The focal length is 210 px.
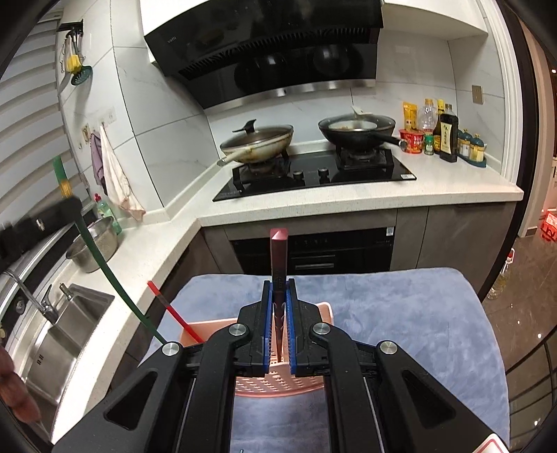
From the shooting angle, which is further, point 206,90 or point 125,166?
point 206,90

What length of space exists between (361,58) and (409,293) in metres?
0.943

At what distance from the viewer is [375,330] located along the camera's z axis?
1.042 ft

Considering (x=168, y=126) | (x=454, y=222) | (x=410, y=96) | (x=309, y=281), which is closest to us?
(x=309, y=281)

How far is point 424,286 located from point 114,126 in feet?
3.483

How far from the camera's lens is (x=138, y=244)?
674 millimetres

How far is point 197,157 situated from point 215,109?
0.938 ft

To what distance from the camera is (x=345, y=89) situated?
2.879ft

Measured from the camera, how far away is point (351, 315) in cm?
35.9

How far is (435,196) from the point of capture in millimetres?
544

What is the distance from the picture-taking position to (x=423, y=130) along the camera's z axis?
82.7 cm

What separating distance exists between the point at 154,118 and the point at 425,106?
1.271 meters

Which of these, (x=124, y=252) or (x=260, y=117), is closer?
(x=124, y=252)

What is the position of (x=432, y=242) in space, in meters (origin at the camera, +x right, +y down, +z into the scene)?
(0.569, 0.030, 0.658)

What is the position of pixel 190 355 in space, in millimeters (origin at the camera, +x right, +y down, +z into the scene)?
(-32, 43, 63)

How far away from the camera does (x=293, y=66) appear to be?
0.746 meters

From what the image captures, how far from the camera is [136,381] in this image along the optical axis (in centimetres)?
4.1

